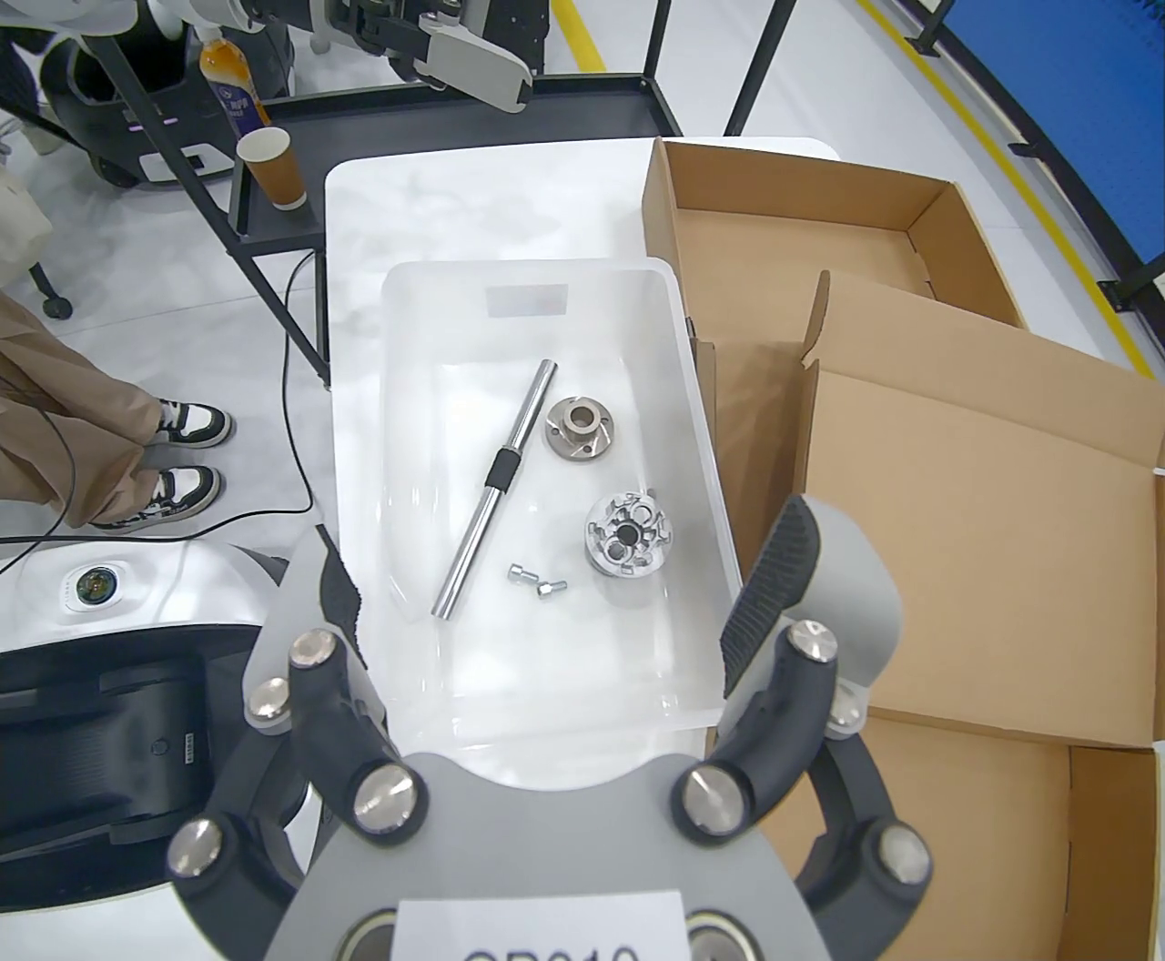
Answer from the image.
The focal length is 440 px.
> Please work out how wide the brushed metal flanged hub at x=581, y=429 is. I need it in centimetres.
Looks like 5.5 cm.
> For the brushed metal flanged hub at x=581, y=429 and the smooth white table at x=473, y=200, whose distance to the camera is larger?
The smooth white table is further.
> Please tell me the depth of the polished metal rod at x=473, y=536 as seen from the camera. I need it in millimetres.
Close to 322 mm.
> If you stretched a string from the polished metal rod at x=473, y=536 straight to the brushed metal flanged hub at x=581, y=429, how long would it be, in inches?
approx 4.5 in
